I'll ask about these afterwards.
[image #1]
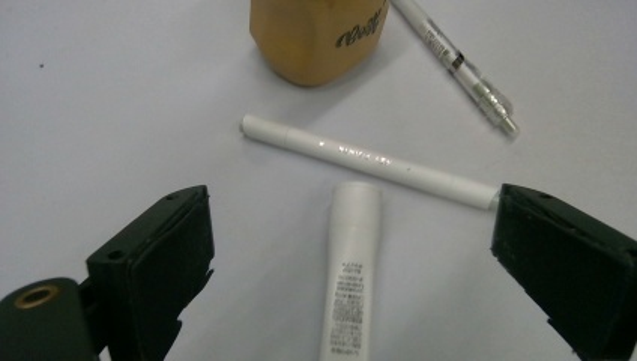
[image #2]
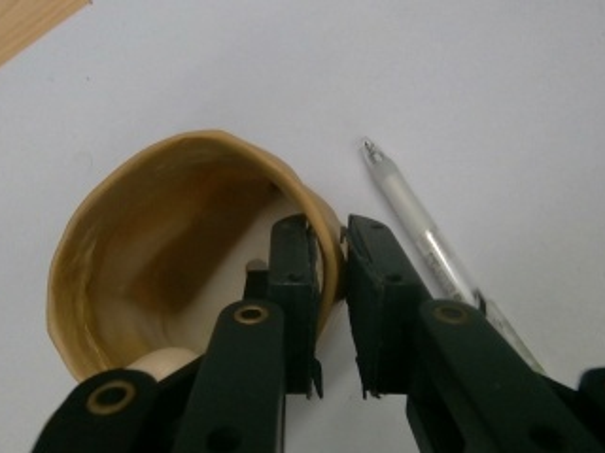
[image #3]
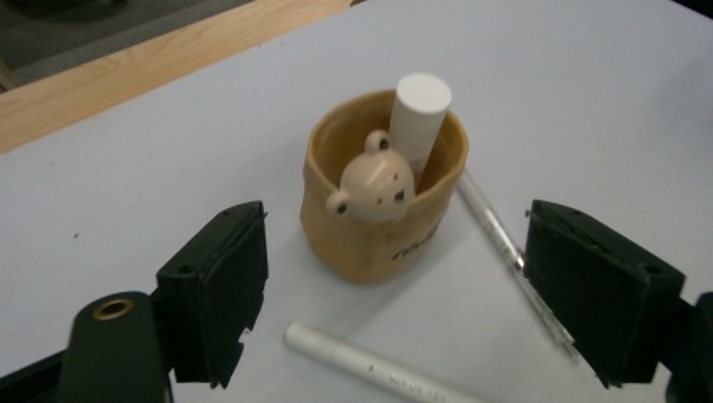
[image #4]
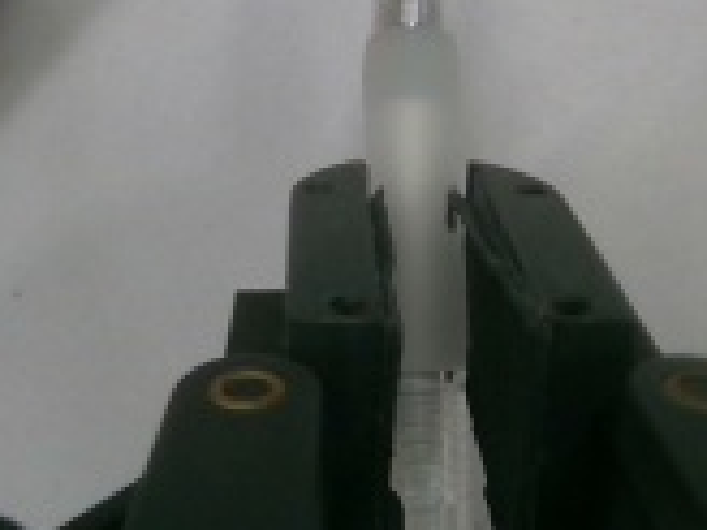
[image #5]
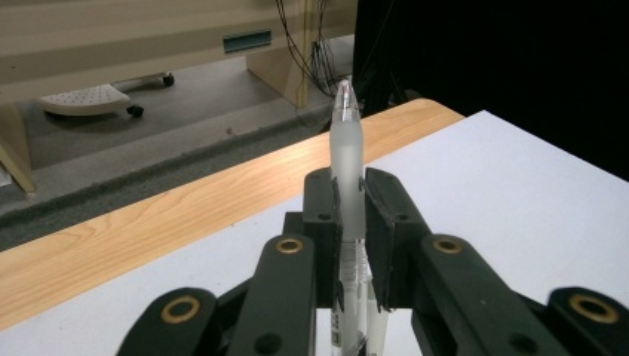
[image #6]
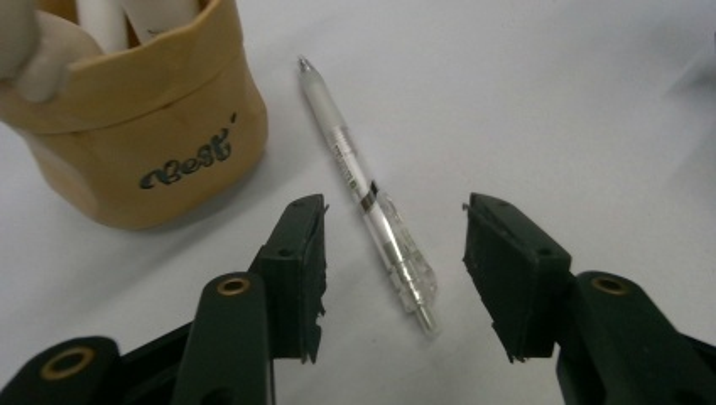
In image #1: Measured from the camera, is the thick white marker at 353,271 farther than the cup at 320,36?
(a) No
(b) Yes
a
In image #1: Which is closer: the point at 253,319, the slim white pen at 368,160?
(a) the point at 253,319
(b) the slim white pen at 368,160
a
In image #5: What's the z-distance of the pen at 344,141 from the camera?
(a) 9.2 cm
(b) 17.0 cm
a
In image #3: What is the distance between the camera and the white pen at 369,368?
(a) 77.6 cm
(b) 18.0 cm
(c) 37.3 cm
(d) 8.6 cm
b
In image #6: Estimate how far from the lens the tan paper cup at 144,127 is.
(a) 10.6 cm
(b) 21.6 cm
a
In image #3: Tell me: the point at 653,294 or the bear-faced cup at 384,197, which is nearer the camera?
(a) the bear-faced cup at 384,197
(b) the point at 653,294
b
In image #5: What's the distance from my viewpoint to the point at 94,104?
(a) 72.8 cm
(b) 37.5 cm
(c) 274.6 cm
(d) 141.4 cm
d
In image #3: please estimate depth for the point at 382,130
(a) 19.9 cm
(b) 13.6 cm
a
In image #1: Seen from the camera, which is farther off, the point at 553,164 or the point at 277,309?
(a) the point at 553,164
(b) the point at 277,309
a
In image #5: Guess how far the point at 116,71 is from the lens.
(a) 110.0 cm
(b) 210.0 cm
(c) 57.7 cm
a
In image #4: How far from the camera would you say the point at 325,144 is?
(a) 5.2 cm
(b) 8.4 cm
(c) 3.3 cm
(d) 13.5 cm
d
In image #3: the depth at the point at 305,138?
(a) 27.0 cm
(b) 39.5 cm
a
